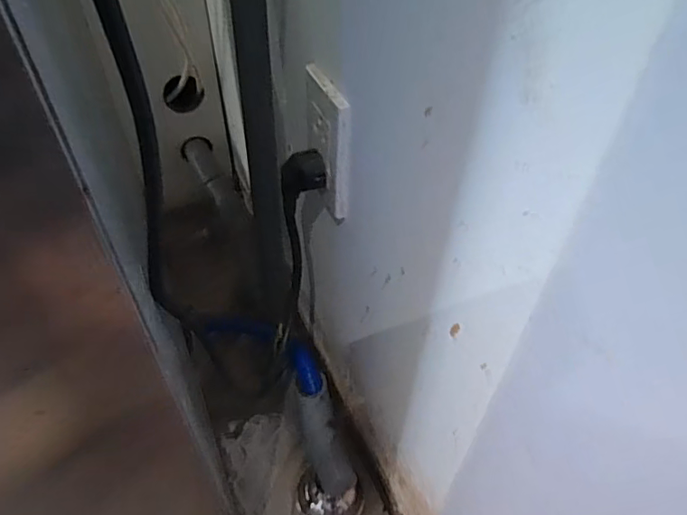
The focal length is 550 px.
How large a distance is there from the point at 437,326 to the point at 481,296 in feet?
0.244

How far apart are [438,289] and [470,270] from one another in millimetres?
51

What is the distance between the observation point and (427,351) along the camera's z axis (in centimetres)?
43.0

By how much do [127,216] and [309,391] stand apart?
34.4 cm

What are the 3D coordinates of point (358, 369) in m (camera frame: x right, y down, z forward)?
(0.018, 0.133, 0.645)

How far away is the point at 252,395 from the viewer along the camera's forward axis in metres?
0.760

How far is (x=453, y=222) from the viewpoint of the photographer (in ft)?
1.087

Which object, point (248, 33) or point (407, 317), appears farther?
point (248, 33)

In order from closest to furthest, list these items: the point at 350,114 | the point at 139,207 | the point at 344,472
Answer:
1. the point at 350,114
2. the point at 344,472
3. the point at 139,207

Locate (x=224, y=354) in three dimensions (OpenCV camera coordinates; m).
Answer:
(-0.171, 0.140, 0.786)

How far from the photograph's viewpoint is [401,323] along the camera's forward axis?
0.463 metres

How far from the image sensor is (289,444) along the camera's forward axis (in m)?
0.728

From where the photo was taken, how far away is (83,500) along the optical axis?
2.170 ft

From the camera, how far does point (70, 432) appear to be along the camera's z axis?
0.697 meters

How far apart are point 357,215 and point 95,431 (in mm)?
467

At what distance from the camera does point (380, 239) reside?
447 mm

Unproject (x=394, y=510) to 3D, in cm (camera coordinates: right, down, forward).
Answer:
(6.1, 30.4, 65.4)

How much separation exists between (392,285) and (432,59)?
0.200 m

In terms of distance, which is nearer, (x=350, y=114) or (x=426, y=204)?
(x=426, y=204)

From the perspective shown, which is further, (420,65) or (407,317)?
(407,317)

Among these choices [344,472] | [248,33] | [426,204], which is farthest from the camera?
[344,472]

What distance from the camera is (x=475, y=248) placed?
1.043 ft

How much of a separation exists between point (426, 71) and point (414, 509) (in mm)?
471
